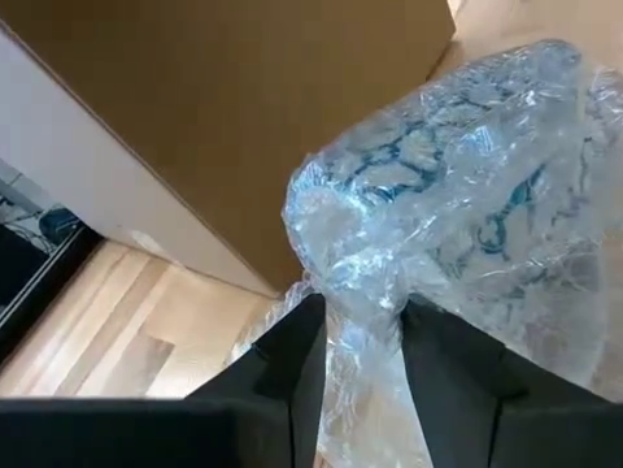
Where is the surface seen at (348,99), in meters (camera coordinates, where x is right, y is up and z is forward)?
(0.021, 0.075, 0.235)

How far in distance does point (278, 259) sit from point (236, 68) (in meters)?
0.097

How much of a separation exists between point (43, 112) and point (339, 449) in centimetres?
18.7

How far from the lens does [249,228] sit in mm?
212

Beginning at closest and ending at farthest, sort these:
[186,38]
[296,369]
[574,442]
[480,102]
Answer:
[574,442]
[296,369]
[480,102]
[186,38]

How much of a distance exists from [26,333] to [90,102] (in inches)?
12.71

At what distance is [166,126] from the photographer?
17.4cm

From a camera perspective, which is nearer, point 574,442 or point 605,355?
point 574,442

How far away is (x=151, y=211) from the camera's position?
22.9 cm

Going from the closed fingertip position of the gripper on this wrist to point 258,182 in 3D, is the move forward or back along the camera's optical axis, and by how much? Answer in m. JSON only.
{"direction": "forward", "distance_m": 0.099}

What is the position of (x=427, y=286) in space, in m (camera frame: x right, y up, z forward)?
(0.029, -0.013, 0.102)

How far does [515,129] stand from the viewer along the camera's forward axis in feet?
0.371

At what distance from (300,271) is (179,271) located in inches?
4.72

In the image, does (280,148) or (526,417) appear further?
(280,148)

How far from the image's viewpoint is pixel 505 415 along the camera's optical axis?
5.5 cm

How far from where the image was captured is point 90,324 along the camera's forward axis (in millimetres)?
337

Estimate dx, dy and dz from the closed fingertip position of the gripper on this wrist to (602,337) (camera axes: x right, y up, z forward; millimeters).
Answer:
(84, -14, 27)

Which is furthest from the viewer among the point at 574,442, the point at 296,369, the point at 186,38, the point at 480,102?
the point at 186,38

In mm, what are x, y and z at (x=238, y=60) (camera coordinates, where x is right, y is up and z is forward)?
(-32, 76, 185)

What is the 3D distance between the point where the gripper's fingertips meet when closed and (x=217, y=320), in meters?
0.168

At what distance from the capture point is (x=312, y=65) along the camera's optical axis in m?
0.212

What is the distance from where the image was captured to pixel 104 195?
25.6cm

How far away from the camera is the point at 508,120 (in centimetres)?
11.4

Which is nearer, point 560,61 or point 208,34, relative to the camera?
point 560,61

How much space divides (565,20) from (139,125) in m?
0.277

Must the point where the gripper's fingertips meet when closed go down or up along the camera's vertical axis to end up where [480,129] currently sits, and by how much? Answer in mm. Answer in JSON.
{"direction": "up", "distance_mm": 49}

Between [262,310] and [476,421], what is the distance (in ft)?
0.620
